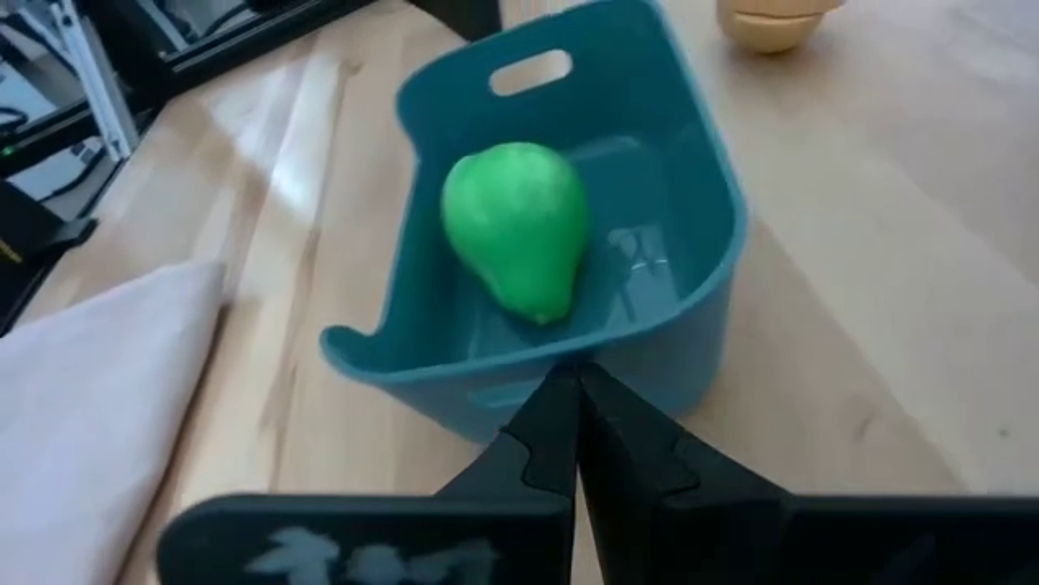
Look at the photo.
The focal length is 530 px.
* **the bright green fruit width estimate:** 4.9cm
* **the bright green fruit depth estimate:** 16.4cm
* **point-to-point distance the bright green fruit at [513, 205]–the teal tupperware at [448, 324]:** 5.1cm
